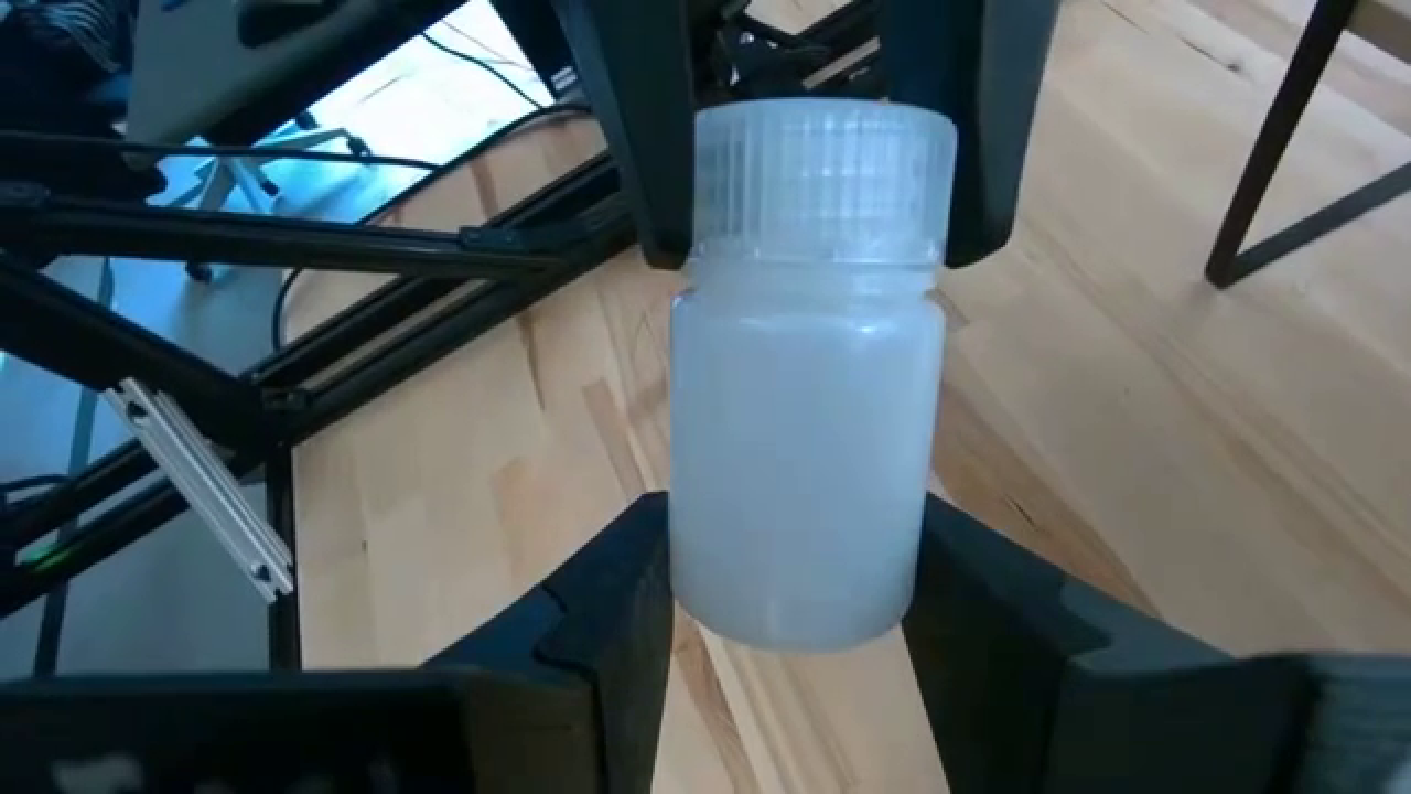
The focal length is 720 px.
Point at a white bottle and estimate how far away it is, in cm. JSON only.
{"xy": [805, 378], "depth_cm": 8.0}
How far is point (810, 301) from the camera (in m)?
0.08
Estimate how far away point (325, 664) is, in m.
0.40
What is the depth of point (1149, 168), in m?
0.36
